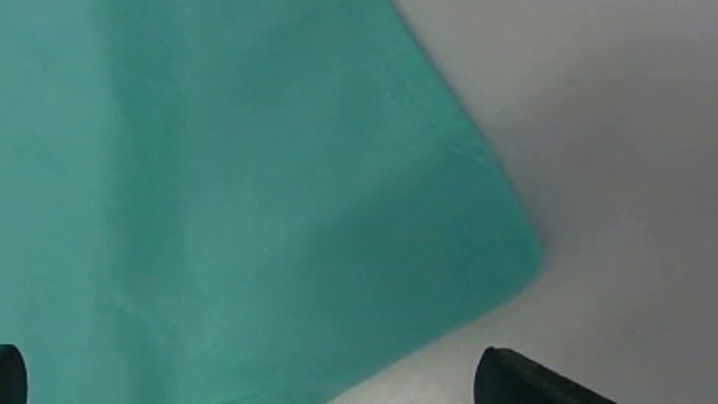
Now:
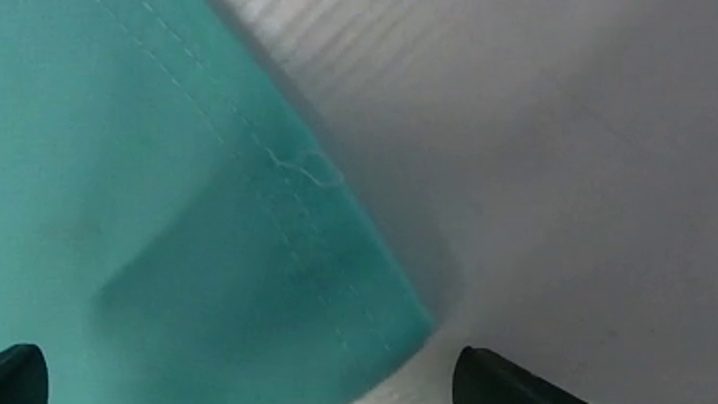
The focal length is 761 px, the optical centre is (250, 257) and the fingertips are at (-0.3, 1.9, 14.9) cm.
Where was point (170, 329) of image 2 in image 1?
[351, 264]
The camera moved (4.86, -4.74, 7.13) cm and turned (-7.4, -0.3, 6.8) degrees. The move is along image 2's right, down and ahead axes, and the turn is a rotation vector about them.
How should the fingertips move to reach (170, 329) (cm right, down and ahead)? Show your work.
Same point in image 1: (351, 264)
Lens distortion: small
Corrected for the turn = (351, 264) rotated by (7.4, 0.3, -6.8) degrees = (350, 153)
Parallax in x = 350 - 170 = 180 px
Pixels from centre = 350 - 250 = 100 px
Depth = (focal length * move right - pixels from centre * move ahead) / parallax = (761 * 4.86 - 100 * 7.13) / 180 = (3698.46 - 713) / 180 = 2985.46 / 180 = 16.6 cm
Right of the camera = (x - centre x) * depth / focal length = (170 - 250) * 16.6 / 761 = -1.7 cm
Down from the camera = (y - centre y) * depth / focal length = (329 - 257) * 16.6 / 761 = 1.6 cm
From the fingertips = (right, down, depth) - fingertips = (-1.7, 1.6, 16.6) - (-0.3, 1.9, 14.9) = (-1.4, -0.3, 1.7) cm
Would the fingertips close on that exact spot? maybe
